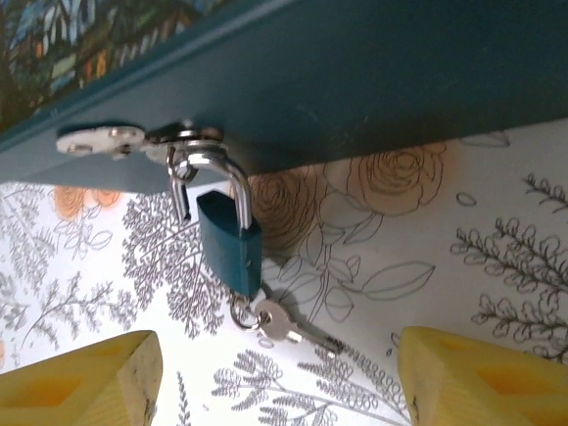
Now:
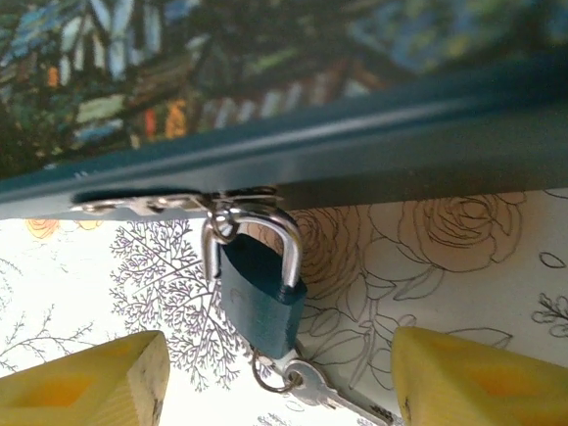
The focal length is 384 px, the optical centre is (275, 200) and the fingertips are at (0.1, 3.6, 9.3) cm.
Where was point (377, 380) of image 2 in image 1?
[330, 314]
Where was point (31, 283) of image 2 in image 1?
[62, 256]
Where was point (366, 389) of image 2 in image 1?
[321, 323]
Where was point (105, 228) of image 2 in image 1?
[119, 203]
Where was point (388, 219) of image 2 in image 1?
[339, 175]
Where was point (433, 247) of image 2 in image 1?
[373, 196]
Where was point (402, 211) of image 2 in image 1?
[349, 167]
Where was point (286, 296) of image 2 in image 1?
[243, 234]
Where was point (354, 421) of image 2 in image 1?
[312, 352]
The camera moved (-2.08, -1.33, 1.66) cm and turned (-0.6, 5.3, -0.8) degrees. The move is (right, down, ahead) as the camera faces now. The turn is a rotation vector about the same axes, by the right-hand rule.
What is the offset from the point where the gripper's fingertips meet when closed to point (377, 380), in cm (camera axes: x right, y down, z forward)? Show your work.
In image 1: (330, 314)
Lens distortion: small
Corrected for the turn = (330, 314) rotated by (0.6, -5.3, 0.8) degrees = (292, 309)
Shift in x = 292 − 377 = -85 px
Pixels from centre = 292 − 275 = 17 px
Depth = (focal length × move right − pixels from centre × move ahead) / shift = (384 × (-2.08) − 17 × 1.66) / (-85) = (-798.72 − 28.22) / (-85) = -826.94 / (-85) = 9.7 cm
Right of the camera = (x − centre x) × depth / focal length = (377 − 275) × 9.7 / 384 = 2.6 cm
Down from the camera = (y − centre y) × depth / focal length = (380 − 200) × 9.7 / 384 = 4.5 cm
Offset = (right, down, depth) − fingertips = (2.6, 4.5, 9.7) − (0.1, 3.6, 9.3) = (2.5, 0.9, 0.4) cm
If I closed now, would that point be between the fingertips? maybe
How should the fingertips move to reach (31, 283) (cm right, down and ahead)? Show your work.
In image 1: (62, 256)
Lens distortion: small
Corrected for the turn = (62, 256) rotated by (0.6, -5.3, 0.8) degrees = (12, 252)
Shift in y = 252 − 283 = -31 px
Pixels from centre = 252 − 200 = 52 px
Depth = (focal length × move down − pixels from centre × move ahead) / shift = (384 × (-1.33) − 52 × 1.66) / (-31) = (-510.72 − 86.32) / (-31) = -597.04 / (-31) = 19.3 cm
Right of the camera = (x − centre x) × depth / focal length = (31 − 275) × 19.3 / 384 = -12.3 cm
Down from the camera = (y − centre y) × depth / focal length = (283 − 200) × 19.3 / 384 = 4.2 cm
Offset = (right, down, depth) − fingertips = (-12.3, 4.2, 19.3) − (0.1, 3.6, 9.3) = (-12.4, 0.6, 10.0) cm
If I closed now, would that point be between the fingertips? no
